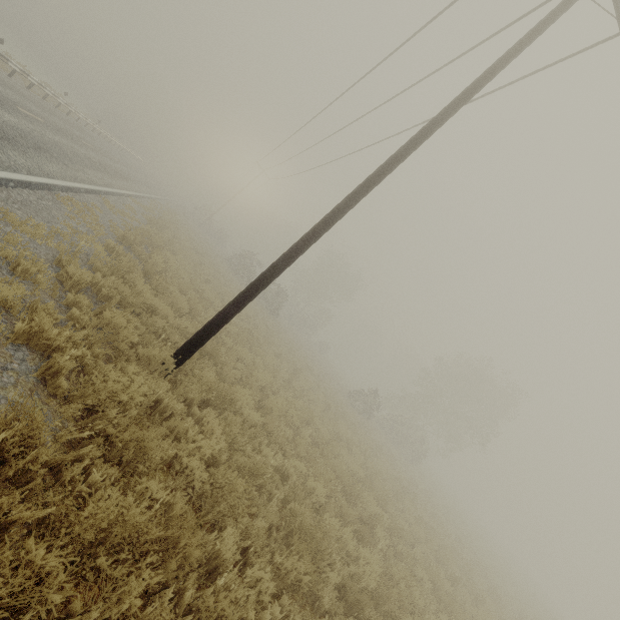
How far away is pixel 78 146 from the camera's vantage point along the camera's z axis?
16.7 m

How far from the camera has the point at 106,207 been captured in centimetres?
1285

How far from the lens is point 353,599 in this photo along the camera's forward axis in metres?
5.51

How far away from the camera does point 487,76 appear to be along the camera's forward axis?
20.6ft

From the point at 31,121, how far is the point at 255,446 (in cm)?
1502

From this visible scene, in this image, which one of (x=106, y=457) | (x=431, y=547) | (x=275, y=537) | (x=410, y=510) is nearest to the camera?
(x=106, y=457)

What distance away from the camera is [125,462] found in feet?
12.7

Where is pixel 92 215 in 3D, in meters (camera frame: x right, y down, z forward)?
(-7.14, -3.08, 10.53)

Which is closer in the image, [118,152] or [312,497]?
[312,497]

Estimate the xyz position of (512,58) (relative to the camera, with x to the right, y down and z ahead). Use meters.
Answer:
(3.97, -4.93, 6.34)

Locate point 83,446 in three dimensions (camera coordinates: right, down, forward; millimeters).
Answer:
(-2645, 1595, 3727)

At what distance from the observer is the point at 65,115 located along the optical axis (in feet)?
74.9

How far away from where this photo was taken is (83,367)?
4723 mm

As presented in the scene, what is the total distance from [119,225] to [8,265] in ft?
26.9

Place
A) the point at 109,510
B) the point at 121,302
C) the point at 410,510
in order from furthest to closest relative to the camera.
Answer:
the point at 410,510 > the point at 121,302 > the point at 109,510

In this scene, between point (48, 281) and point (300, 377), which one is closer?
point (48, 281)

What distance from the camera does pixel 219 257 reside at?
3448 centimetres

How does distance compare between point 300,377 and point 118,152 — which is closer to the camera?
point 300,377

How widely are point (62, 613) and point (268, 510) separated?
3.67m

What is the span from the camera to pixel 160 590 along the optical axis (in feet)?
10.6
